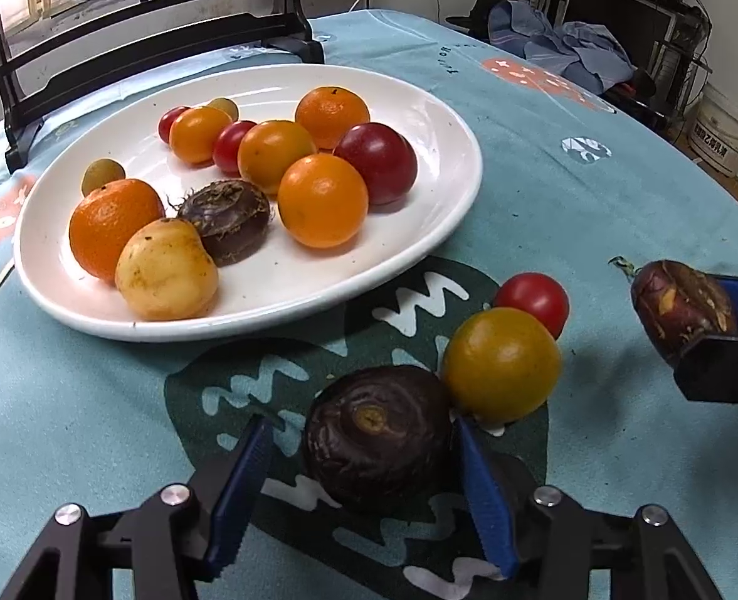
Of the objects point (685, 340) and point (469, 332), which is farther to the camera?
point (469, 332)

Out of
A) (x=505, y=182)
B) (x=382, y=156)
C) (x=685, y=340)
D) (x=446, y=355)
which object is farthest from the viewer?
(x=505, y=182)

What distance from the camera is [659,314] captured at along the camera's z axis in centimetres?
7.9

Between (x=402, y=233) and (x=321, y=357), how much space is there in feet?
0.222

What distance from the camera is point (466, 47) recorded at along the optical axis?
1.373 ft

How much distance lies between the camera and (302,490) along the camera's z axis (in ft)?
0.351

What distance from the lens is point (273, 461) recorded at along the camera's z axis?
111 millimetres

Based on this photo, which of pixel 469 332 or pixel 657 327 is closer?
pixel 657 327

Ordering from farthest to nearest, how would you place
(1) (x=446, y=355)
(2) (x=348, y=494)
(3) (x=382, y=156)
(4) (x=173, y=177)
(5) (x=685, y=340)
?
(4) (x=173, y=177) → (3) (x=382, y=156) → (1) (x=446, y=355) → (2) (x=348, y=494) → (5) (x=685, y=340)

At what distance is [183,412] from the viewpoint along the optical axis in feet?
0.374

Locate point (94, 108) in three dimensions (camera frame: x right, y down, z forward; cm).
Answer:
(-29.9, -21.7, 30.6)

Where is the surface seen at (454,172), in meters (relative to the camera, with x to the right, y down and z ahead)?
(0.043, -0.064, 0.183)

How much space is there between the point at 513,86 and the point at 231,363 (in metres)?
0.369

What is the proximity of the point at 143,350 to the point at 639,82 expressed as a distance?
121.6cm

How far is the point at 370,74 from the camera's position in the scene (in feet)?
0.815

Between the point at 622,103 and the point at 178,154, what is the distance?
1.040m

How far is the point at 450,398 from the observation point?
0.115 m

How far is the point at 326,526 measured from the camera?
0.101 metres

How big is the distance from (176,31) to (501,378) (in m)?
0.462

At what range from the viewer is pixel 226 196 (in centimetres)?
15.1

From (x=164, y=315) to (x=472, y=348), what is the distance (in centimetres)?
10.1

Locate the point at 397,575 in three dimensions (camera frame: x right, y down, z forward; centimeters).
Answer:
(0.9, 8.2, 9.3)

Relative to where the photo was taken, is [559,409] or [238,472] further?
[559,409]
